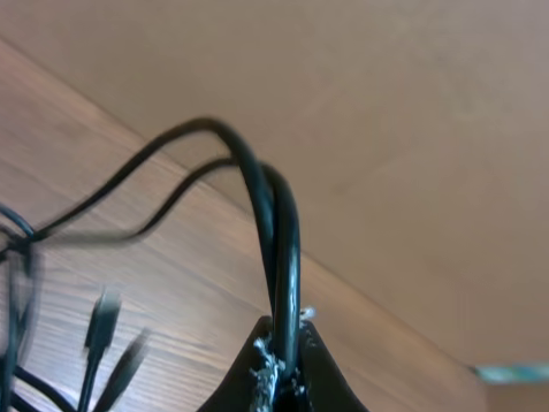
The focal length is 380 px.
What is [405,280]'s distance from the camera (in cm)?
75.0

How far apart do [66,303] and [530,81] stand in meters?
0.629

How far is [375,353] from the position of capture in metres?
0.780

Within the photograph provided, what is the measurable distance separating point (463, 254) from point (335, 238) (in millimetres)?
230

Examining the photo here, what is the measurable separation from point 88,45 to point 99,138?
13.9 cm

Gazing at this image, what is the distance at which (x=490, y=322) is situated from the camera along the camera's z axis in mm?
773

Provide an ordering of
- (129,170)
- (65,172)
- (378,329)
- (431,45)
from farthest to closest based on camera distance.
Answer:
1. (378,329)
2. (129,170)
3. (65,172)
4. (431,45)

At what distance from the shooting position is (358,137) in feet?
1.760

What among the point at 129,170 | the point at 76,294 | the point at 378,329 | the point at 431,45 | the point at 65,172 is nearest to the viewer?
the point at 431,45

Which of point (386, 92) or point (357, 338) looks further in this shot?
point (357, 338)

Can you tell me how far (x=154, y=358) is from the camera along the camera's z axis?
0.529 meters

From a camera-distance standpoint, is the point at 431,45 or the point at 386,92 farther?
the point at 386,92

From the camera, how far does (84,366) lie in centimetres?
47.7

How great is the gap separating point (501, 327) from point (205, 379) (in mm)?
629

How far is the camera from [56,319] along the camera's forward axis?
0.481m

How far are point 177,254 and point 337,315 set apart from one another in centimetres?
35.3

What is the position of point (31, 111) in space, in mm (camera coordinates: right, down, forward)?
(-360, -141, 569)

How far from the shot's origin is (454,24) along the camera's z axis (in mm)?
395

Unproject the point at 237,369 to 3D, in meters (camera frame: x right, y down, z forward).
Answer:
(-0.007, 0.030, 0.068)

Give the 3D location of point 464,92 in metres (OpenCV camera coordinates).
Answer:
(0.232, -0.138, 0.444)

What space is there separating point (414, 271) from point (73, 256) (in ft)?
1.929

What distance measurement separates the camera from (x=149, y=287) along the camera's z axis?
56.5 cm

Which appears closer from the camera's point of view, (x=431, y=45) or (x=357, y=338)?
(x=431, y=45)
